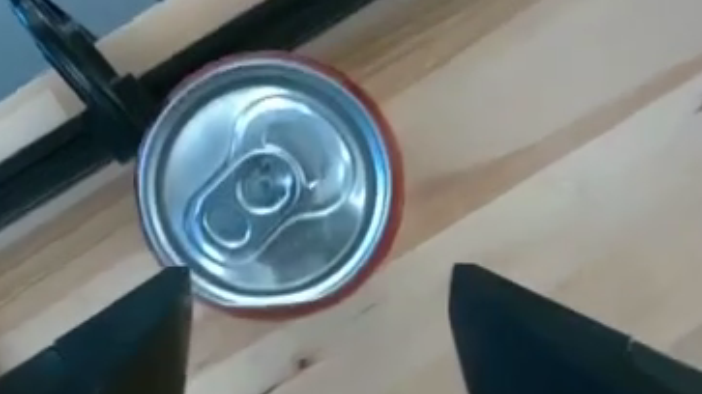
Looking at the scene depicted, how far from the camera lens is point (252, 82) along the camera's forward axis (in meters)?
0.133

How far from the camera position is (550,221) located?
0.876ft

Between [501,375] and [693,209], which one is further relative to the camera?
[693,209]

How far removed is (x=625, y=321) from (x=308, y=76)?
19.7cm

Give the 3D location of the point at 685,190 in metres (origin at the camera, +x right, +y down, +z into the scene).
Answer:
(0.134, -0.003, 0.273)

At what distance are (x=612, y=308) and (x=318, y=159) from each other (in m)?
0.183

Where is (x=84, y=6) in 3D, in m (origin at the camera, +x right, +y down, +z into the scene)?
(-0.465, -0.332, 1.033)

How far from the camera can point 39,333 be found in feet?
0.804

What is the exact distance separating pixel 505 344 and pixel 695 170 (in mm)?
219

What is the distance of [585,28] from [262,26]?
13.2 centimetres

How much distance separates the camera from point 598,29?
0.268 metres

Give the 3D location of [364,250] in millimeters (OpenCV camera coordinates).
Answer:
(2, 11, 136)

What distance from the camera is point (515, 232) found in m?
0.265

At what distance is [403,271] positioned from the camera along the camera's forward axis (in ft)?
0.855

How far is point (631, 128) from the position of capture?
0.270m

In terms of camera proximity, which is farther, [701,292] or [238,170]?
[701,292]

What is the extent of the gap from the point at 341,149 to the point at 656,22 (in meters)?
0.194

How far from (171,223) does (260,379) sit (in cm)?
13.9

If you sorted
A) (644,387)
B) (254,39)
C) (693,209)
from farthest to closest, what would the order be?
(693,209), (254,39), (644,387)

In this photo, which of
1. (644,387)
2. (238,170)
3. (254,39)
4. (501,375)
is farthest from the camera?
(254,39)

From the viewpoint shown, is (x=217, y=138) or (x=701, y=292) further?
(x=701, y=292)

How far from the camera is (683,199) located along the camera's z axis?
10.74 inches

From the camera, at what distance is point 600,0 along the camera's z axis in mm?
268
